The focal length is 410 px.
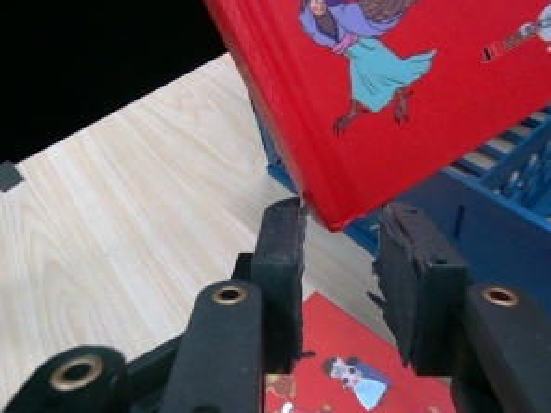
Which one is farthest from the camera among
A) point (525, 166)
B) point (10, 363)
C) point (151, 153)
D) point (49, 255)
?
point (151, 153)

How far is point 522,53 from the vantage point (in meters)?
0.11

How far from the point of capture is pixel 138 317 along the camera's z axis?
267mm

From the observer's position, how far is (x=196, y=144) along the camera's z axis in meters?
0.38

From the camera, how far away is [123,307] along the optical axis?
0.901ft

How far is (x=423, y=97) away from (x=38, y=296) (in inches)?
11.72

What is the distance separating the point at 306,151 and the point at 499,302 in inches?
2.06

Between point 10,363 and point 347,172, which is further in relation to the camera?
point 10,363

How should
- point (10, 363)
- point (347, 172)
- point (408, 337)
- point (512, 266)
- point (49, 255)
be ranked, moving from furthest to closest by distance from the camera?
1. point (49, 255)
2. point (10, 363)
3. point (512, 266)
4. point (347, 172)
5. point (408, 337)

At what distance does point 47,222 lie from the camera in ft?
1.15

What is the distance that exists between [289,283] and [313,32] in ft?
0.19

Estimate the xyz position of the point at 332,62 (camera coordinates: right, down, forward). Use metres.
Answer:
(0.013, -0.034, 0.094)

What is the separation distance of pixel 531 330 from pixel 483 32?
81 millimetres

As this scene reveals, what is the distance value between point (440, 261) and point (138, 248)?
270 millimetres

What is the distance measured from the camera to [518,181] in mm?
201

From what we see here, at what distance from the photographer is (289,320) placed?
7.6cm

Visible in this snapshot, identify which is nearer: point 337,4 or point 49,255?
point 337,4

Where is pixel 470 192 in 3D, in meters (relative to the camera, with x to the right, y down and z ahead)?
(0.080, -0.006, 0.161)

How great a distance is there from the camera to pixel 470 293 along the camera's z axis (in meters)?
0.07

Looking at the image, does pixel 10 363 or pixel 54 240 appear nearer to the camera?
pixel 10 363

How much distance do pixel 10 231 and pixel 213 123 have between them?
194 millimetres

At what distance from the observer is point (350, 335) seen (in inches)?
7.80

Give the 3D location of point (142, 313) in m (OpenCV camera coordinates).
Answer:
(-0.085, 0.069, 0.268)
